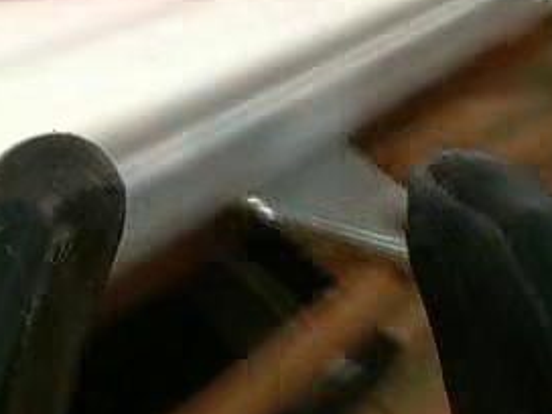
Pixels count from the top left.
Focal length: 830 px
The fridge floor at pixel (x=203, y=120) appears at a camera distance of 16.8 centimeters.
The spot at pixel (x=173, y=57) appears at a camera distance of 17.3 centimeters.
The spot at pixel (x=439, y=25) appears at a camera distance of 23.3 centimeters.
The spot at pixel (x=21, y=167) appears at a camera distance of 8.2 centimeters.
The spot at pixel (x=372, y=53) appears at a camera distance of 20.9 centimeters.
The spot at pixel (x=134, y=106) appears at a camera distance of 15.6 centimeters.
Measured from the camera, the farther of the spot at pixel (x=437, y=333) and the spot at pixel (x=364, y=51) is the spot at pixel (x=364, y=51).
